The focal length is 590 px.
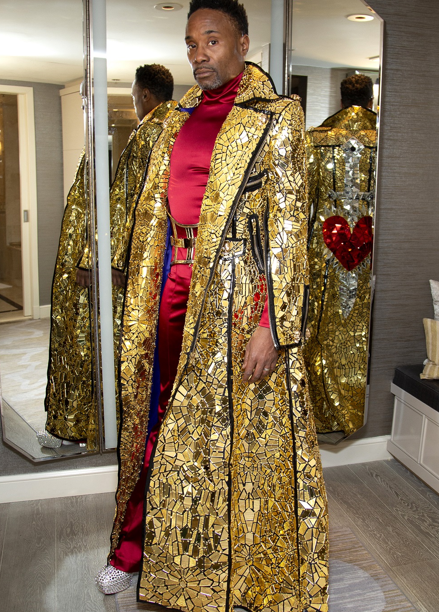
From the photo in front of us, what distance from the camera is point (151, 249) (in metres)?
1.80

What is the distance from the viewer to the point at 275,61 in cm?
232

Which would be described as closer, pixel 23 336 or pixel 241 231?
pixel 241 231

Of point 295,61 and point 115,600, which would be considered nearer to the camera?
point 115,600

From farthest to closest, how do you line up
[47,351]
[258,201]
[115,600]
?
[47,351] > [115,600] > [258,201]

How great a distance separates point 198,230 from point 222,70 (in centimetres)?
45

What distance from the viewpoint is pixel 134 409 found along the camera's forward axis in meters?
1.87

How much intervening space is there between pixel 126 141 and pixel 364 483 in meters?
1.79

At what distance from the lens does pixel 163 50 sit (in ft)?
7.06

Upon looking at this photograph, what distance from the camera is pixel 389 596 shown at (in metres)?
1.95

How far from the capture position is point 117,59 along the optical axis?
7.07 feet

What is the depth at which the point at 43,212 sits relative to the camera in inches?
86.4

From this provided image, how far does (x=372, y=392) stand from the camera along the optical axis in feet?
9.26

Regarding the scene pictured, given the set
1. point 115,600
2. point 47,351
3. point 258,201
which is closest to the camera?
point 258,201

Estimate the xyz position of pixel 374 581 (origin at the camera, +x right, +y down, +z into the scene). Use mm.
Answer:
(535, 946, 2022)

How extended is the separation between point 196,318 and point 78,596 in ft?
3.43

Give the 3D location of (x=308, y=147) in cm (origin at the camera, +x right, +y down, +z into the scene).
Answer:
(36, -63, 238)

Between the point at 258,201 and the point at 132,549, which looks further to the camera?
the point at 132,549

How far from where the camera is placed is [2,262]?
2.21 metres

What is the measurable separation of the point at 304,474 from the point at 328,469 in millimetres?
1162

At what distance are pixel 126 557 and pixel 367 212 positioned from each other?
163 centimetres

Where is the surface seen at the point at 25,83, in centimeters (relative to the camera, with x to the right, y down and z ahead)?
(-69, -79, 210)

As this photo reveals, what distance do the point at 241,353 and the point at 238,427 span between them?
8.6 inches
